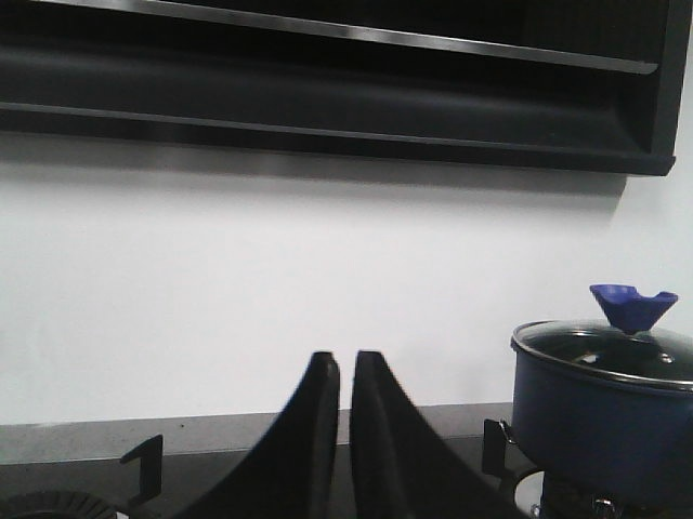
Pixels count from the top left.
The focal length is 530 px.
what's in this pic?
A dark blue pot with a glass lid on a stove, with a white wall behind it and a dark hood or shelf-like structure above.
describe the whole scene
A dark stovetop sits against a white wall, with a dark blue pot on the right that has a glass lid and a bright blue piece on top. A dark hood or shelf-like structure runs across the top of the view. Two dark gripper fingers poke up from the bottom center.
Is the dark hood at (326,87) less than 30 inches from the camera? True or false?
True.
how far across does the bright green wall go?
The wall is white, not green.
